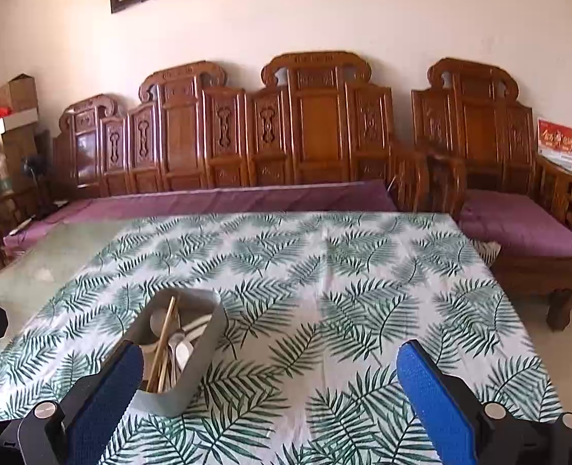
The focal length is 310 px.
Operator: i need the depth for the spot at pixel <242, 120>
Robot: 146.9cm
Operator: Say whether the spot at pixel <432, 244> is located less than 100cm from the camera that shot this.
Robot: yep
Operator: 30cm — is the leaf-print cloth located at <348, 300> closer than that to the camera?
Robot: nope
Operator: Which has more distance from the camera: the spot at pixel <378, 15> or the spot at pixel <338, 341>?
Robot: the spot at pixel <378, 15>
Operator: I want to know how far the spot at pixel <75, 132> is from the camera.
Robot: 163.2cm
Operator: depth from camera for the spot at pixel <407, 280>
Robot: 56.1cm
Operator: Between the leaf-print cloth located at <348, 300> and the spot at pixel <346, 402>, what's the distance?
Robot: 20.4cm
